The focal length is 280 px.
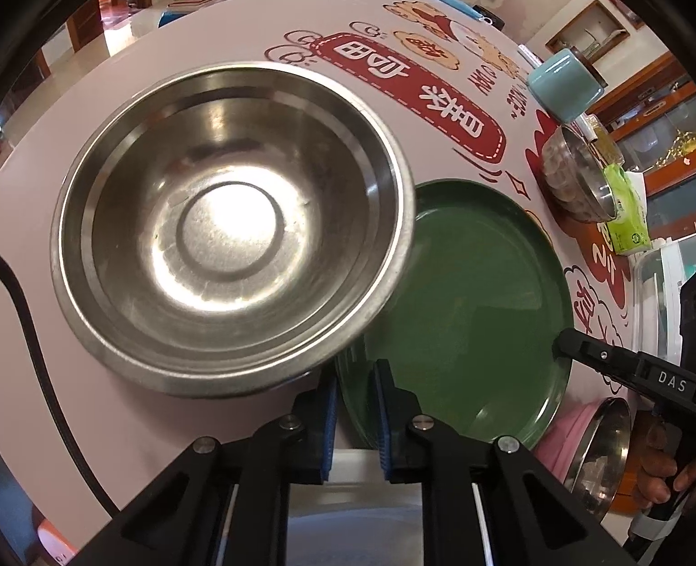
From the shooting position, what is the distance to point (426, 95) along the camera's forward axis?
0.206 meters

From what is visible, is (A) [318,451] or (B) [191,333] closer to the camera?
(A) [318,451]

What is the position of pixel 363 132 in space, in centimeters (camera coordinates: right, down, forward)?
(0.7, -6.8, 11.3)

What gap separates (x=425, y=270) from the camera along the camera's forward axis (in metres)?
0.143

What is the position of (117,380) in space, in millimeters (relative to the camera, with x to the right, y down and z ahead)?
(-114, 45, 96)

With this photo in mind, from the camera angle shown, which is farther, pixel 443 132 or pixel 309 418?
pixel 443 132

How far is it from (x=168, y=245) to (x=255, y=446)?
0.354ft

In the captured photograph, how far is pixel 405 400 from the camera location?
8.7 centimetres

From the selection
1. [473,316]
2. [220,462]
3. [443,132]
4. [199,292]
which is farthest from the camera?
[443,132]

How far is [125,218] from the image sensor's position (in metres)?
0.101

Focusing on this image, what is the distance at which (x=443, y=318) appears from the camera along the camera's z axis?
0.466ft

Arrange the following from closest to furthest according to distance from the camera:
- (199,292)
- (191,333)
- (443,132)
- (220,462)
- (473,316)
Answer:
(220,462)
(191,333)
(199,292)
(473,316)
(443,132)

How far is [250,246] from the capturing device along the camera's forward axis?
13.2 cm

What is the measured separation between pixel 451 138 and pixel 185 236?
20.6cm

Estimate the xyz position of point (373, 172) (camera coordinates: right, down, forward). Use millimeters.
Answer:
(11, -47, 112)

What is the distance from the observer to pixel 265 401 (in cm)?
11.6

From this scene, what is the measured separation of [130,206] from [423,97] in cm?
23.8

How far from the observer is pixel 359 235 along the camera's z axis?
11.2cm

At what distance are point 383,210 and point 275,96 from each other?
8.3cm

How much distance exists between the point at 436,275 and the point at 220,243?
11.3 cm

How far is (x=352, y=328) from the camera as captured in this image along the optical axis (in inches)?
3.33

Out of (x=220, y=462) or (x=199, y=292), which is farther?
(x=199, y=292)

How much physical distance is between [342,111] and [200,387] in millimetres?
125
